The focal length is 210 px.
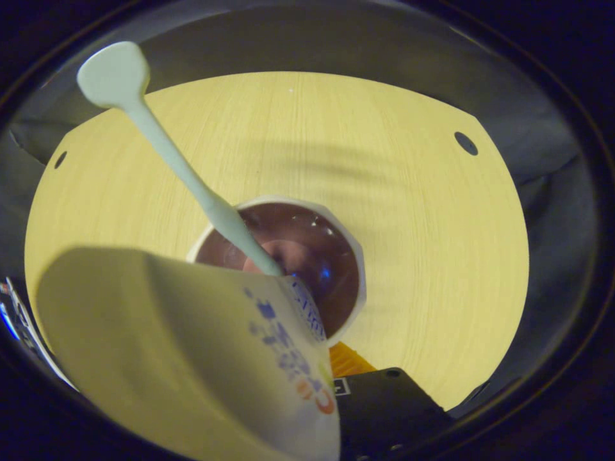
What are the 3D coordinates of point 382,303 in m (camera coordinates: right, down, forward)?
(0.073, 0.077, 0.177)

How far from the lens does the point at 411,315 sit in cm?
17.6

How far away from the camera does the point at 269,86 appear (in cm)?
23.6

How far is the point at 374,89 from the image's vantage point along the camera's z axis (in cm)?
25.4

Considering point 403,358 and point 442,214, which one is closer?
point 403,358

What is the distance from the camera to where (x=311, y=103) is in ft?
0.76

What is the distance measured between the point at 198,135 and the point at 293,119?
0.12 m

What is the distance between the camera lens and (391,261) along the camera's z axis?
188 millimetres

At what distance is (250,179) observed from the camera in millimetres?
197

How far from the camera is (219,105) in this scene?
22.0 centimetres

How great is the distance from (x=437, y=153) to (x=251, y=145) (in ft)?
0.81

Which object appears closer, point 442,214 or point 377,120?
point 442,214

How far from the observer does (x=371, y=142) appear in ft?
0.72

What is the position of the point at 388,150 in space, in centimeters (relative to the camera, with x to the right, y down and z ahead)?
(10.0, -10.9, 22.0)

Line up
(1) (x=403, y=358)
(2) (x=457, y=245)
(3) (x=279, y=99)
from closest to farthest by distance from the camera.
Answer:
1. (1) (x=403, y=358)
2. (2) (x=457, y=245)
3. (3) (x=279, y=99)

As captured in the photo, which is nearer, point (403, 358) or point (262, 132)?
point (403, 358)

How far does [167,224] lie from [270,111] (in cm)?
19.8

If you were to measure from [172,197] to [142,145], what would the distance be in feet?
0.43

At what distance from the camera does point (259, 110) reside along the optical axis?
0.22 meters

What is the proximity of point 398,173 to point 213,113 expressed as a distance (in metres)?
0.25

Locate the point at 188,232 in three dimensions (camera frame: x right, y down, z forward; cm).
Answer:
(-11.4, 0.1, 17.6)

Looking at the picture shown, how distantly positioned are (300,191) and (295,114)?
12.4 centimetres

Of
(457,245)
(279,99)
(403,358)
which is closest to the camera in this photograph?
(403,358)
